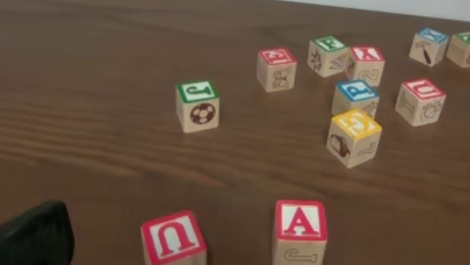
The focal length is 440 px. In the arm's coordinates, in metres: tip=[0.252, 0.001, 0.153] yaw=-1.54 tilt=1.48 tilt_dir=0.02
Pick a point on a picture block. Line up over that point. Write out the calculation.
Picture block: pixel (276, 61)
Going straight down, the gripper lands: below the picture
Offset right in the picture ≈ 0.010 m
Offset up in the picture ≈ 0.297 m
Picture right, in the arm's axes = (cos(yaw), sin(yaw)) = (cos(-1.54), sin(-1.54)) = (0.031, -1.000)
Picture up, in the arm's axes = (-sin(yaw), cos(yaw)) = (1.000, 0.031)
Move = offset right × picture right + offset up × picture up = 0.010 × (0.031, -1.000) + 0.297 × (1.000, 0.031) = (0.297, -0.001) m
Goal = tip + move = (0.252, 0.001) + (0.297, -0.001) = (0.549, 0.000) m
Distance to move = √(0.297² + (-0.001)²) = 0.297 m
Lined up to begin with (within 0.02 m)? 0.297 ≥ 0.02, so no
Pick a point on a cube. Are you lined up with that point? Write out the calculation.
Cube: pixel (355, 131)
Going straight down, the gripper lands: below the picture
Offset right in the picture ≈ 0.072 m
Offset up in the picture ≈ 0.204 m
Picture right, in the arm's axes = (cos(yaw), sin(yaw)) = (cos(-1.54), sin(-1.54)) = (0.031, -1.000)
Picture up, in the arm's axes = (-sin(yaw), cos(yaw)) = (1.000, 0.031)
Move = offset right × picture right + offset up × picture up = 0.072 × (0.031, -1.000) + 0.204 × (1.000, 0.031) = (0.206, -0.066) m
Goal = tip + move = (0.252, 0.001) + (0.206, -0.066) = (0.458, -0.065) m
Distance to move = √(0.206² + (-0.066)²) = 0.216 m
Lined up (within 0.02 m)? 0.216 ≥ 0.02, so no
